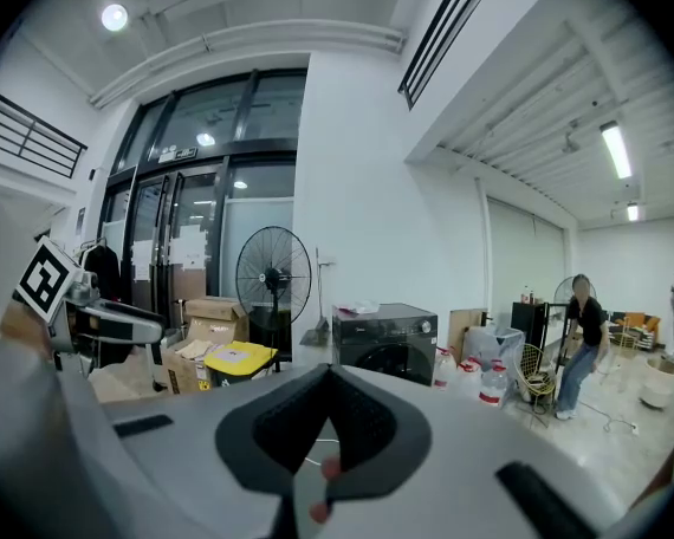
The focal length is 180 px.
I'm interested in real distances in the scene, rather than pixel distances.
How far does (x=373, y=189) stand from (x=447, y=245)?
105.5cm

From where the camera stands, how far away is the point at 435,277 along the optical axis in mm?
1841

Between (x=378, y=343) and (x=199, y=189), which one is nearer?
(x=378, y=343)

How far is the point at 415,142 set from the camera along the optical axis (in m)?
1.540

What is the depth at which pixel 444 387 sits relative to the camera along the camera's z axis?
4.225 feet

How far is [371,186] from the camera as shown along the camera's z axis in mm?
1786

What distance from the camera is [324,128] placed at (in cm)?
175.1

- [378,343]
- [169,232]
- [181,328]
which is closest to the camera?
[378,343]

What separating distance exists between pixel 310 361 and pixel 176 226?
2.338m

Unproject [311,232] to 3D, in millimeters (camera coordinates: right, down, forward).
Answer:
(-243, -359, 1688)

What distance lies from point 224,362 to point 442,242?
2304 millimetres

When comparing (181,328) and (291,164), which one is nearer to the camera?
(181,328)

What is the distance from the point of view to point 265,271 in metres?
1.343

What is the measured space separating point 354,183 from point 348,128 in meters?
0.759

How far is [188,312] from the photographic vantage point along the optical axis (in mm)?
1337

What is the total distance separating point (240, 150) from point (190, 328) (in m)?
2.123

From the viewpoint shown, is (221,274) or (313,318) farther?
(221,274)

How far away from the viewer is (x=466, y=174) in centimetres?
197.4

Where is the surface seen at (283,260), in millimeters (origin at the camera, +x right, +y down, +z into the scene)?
(-506, -86, 1639)

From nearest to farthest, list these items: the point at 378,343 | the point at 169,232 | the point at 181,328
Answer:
the point at 378,343 < the point at 181,328 < the point at 169,232

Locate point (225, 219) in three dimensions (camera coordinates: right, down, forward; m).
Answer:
(-1.357, -0.625, 1.926)

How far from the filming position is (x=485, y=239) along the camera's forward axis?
196.6 cm

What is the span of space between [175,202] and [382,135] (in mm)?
2781
